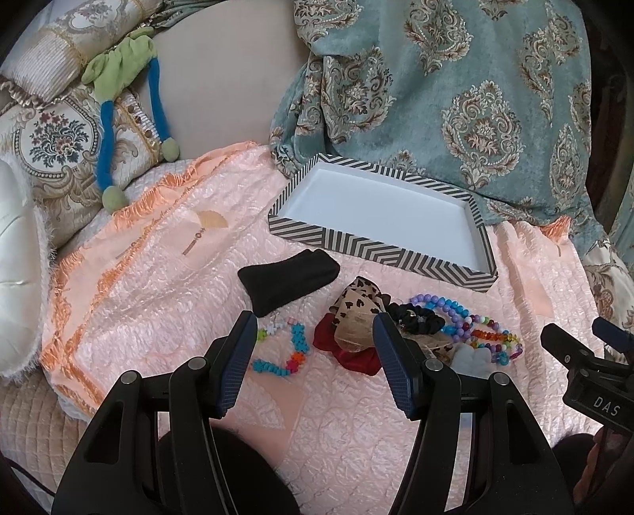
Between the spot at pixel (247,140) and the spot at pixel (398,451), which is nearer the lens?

The spot at pixel (398,451).

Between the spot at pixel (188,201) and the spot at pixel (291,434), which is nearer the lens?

The spot at pixel (291,434).

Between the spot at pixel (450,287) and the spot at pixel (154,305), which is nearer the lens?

The spot at pixel (154,305).

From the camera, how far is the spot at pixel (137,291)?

254 mm.

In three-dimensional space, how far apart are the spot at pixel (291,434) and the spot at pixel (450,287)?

260 mm.

